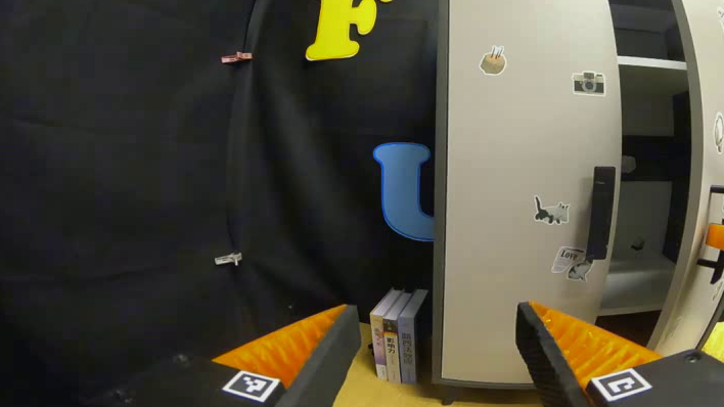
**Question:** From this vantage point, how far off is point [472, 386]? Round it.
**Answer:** Roughly 54 cm.

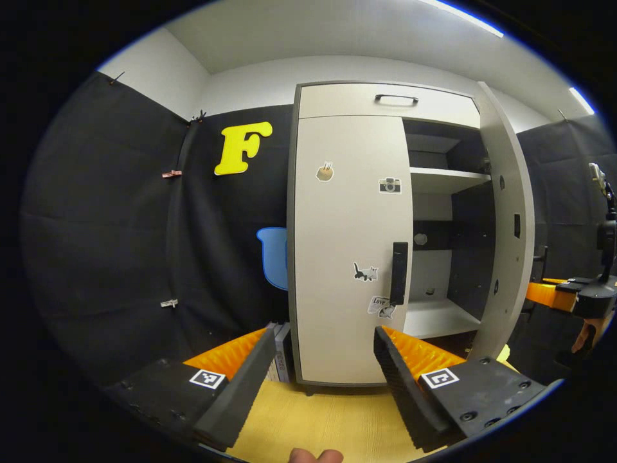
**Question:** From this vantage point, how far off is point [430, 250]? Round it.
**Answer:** Roughly 66 cm.

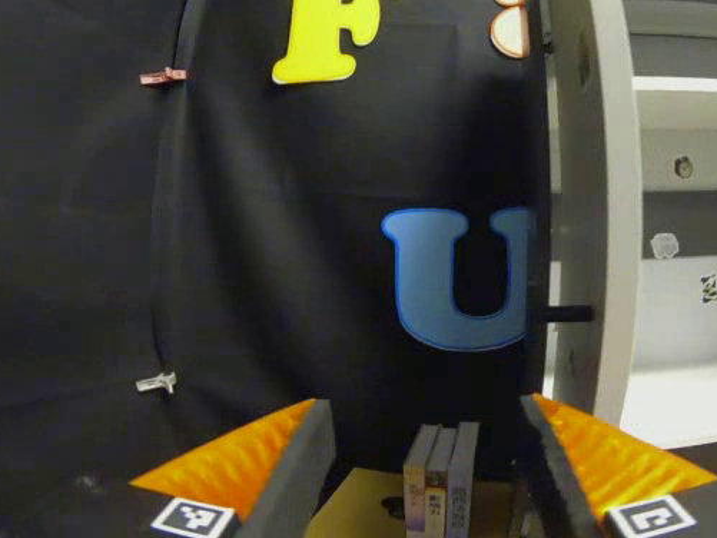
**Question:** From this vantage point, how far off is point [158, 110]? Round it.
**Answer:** Roughly 90 cm.

